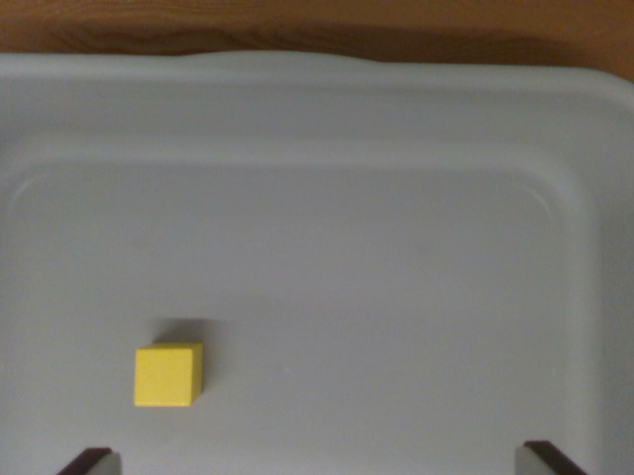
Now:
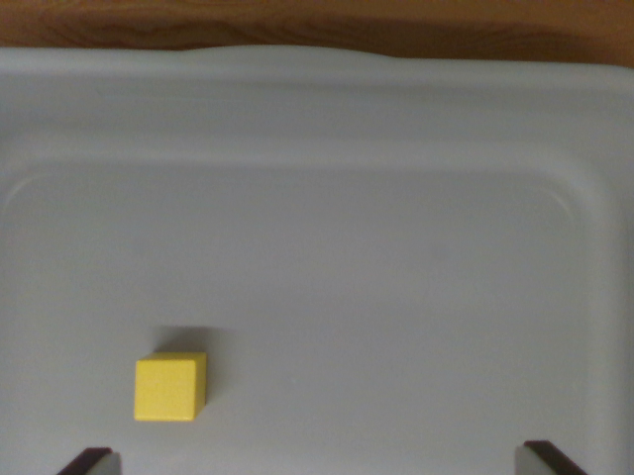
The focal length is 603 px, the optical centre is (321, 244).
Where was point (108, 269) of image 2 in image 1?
[109, 264]
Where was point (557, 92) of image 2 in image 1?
[533, 95]
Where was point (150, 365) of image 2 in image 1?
[149, 354]
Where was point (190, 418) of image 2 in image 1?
[187, 404]
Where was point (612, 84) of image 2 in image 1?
[585, 87]
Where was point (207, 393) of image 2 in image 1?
[204, 381]
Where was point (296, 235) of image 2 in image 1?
[288, 231]
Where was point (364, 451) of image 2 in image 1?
[353, 437]
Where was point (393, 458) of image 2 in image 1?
[381, 443]
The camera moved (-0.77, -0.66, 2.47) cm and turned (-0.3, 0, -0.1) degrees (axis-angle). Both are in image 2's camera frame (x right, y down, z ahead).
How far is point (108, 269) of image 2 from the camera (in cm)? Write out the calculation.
Match in image 1: (109, 264)
Lens distortion: small
Corrected for the turn = (109, 264) rotated by (0.3, 0, 0.1) degrees = (109, 260)
Shift in y = 260 - 269 = -9 px, too small to triangulate
Depth by eye ≈ 49.0 cm
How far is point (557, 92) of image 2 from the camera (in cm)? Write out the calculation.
Match in image 1: (533, 95)
Lens distortion: small
Corrected for the turn = (533, 95) rotated by (0.3, 0, 0.1) degrees = (534, 92)
Shift in x = 534 - 557 = -23 px
Pixels from centre = 534 - 321 = 213 px
Depth = (focal length * move right - pixels from centre * move ahead) / shift = (603 * (-0.77) - 213 * 2.47) / (-23) = (-464.31 - 526.11) / (-23) = -990.42 / (-23) = 43.1 cm
